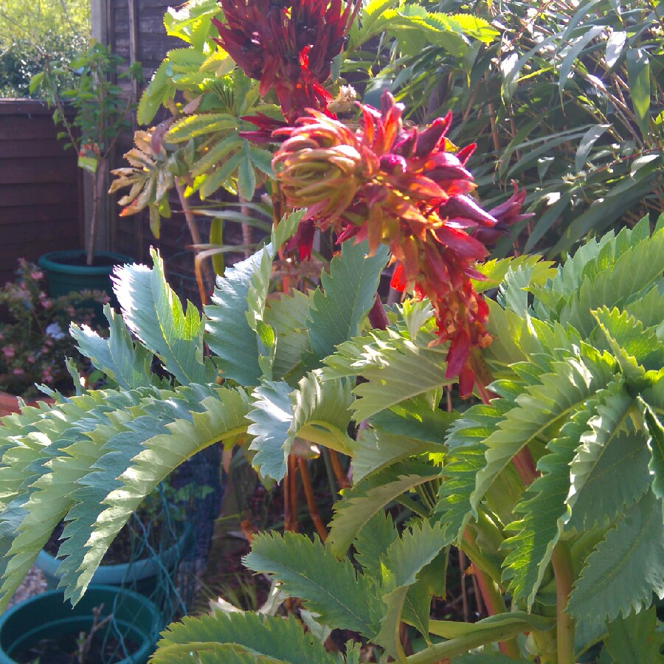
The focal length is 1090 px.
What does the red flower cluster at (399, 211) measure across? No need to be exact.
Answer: Just about 16 centimetres.
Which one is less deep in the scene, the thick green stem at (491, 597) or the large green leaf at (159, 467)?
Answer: The large green leaf is the nearer one.
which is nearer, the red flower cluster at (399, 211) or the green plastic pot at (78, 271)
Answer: The red flower cluster is nearer.
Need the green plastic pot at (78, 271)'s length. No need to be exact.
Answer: That's around 34 centimetres.
